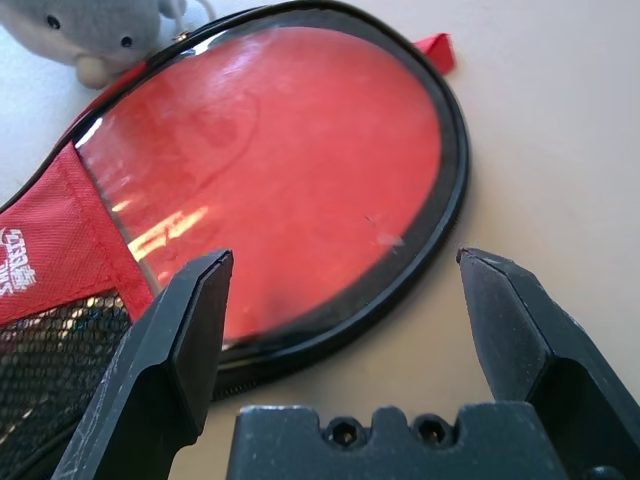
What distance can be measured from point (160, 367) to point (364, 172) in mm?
113

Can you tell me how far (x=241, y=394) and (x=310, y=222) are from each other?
0.068m

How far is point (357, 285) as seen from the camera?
0.138 m

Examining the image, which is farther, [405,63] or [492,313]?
[405,63]

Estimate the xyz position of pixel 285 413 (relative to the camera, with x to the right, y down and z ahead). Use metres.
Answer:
(-0.005, 0.027, 0.061)

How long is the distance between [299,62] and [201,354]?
15.4 centimetres

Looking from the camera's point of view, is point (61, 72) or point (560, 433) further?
point (61, 72)

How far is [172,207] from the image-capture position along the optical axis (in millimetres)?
165

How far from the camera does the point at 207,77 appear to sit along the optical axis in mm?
196

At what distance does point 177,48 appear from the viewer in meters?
0.206

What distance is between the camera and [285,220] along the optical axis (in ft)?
0.506

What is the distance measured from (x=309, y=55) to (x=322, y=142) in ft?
0.179

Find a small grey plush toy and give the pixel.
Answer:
(94, 36)

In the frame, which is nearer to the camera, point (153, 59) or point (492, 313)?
point (492, 313)

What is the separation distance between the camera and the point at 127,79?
20.1 cm

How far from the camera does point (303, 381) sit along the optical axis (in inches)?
5.57

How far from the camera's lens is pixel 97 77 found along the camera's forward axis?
0.651 ft

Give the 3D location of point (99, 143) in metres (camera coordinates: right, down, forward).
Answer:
(-0.102, -0.046, 0.186)
